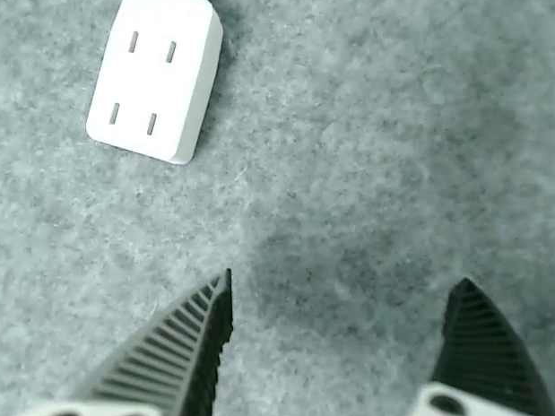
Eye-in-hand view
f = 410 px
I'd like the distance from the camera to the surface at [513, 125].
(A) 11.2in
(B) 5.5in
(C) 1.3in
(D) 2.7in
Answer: B
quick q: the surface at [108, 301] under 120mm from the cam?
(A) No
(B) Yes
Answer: A
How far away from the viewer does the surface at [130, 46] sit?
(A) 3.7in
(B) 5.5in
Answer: B
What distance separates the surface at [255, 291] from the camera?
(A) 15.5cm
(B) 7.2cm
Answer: A
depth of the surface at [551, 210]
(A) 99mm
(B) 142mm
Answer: B
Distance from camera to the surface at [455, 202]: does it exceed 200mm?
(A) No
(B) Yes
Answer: A
